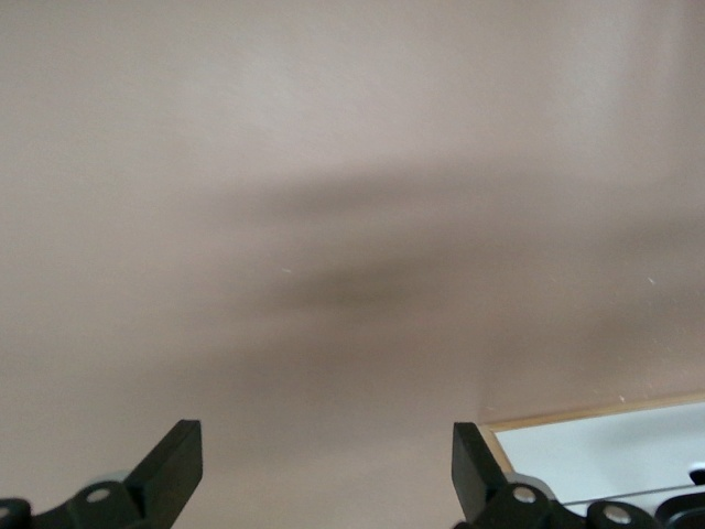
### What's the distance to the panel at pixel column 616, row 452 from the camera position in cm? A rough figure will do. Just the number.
41

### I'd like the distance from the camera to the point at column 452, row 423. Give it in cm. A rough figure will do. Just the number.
46

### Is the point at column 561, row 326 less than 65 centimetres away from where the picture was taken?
yes

